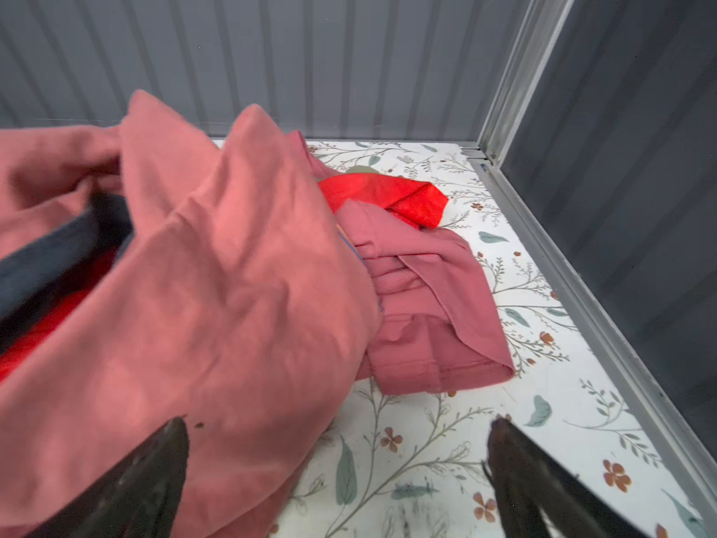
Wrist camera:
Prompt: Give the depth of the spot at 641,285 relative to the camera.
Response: 316 millimeters.

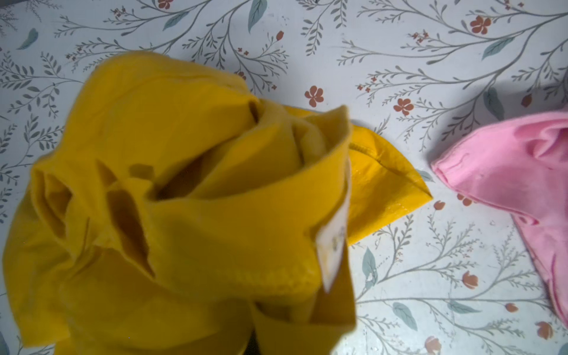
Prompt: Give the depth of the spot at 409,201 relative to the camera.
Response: 154 millimeters.

